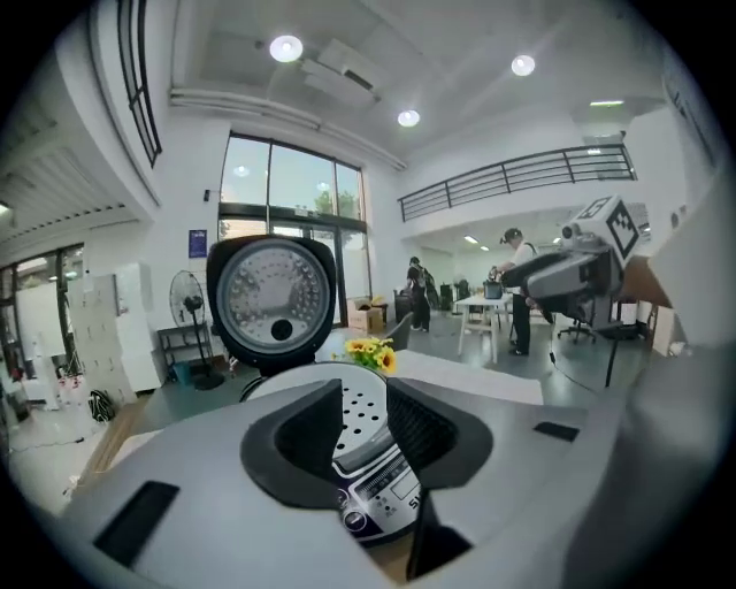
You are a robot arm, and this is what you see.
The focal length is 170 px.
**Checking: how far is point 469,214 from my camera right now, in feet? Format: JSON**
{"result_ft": 11.4}

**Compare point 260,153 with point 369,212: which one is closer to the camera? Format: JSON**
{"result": "point 260,153"}

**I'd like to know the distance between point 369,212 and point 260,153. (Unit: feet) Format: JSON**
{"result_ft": 9.5}

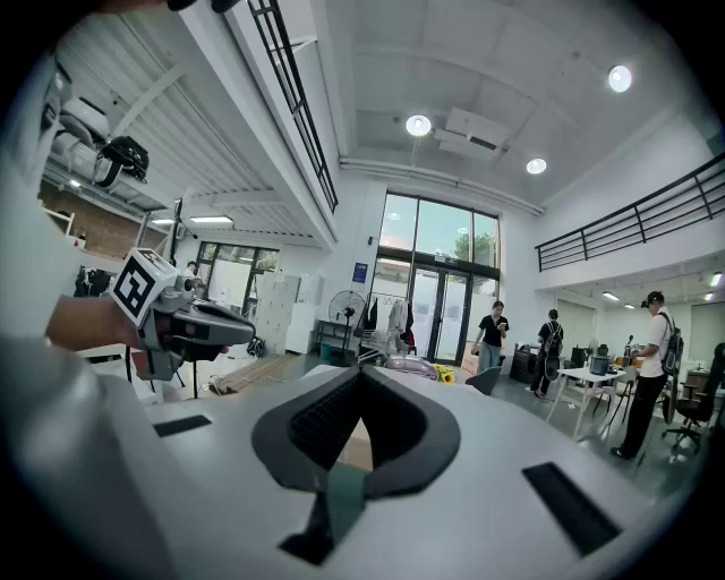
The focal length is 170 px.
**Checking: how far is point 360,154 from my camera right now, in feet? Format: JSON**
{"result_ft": 13.5}

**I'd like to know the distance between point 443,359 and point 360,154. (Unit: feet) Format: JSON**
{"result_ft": 19.2}

